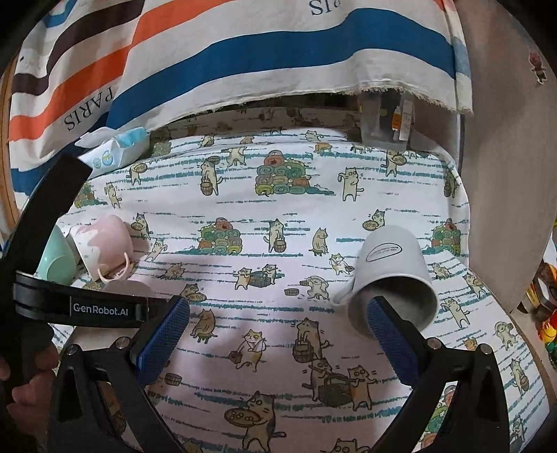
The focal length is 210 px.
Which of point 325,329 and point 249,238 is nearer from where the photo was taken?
point 325,329

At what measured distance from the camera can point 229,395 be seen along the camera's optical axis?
5.19 inches

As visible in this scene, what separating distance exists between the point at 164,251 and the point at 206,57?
0.328 metres

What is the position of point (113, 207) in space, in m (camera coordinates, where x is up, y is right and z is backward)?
(0.052, -0.305, -0.305)

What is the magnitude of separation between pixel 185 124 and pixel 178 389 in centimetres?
45.6

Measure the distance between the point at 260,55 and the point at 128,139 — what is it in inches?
10.52

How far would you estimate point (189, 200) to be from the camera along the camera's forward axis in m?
0.300

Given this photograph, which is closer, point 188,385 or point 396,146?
point 188,385

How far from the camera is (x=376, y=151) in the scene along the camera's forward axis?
265 millimetres

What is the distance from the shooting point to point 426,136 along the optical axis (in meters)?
0.312

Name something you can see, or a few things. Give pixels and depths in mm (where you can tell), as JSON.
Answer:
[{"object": "grey mug", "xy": [393, 275]}, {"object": "baby wipes pack", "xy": [111, 150], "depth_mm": 252}, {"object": "table", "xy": [296, 216], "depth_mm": 317}, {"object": "pink mug", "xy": [104, 244], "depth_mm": 242}, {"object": "green cup", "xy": [57, 261]}]

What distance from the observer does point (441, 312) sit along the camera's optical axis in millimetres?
187

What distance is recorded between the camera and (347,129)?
1.144ft

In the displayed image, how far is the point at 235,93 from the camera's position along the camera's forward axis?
0.849 feet

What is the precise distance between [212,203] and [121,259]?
0.180 m

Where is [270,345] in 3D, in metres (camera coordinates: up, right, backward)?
(-0.102, -0.007, -0.179)

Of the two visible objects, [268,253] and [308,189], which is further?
[268,253]

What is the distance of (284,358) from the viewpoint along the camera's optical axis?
166 mm
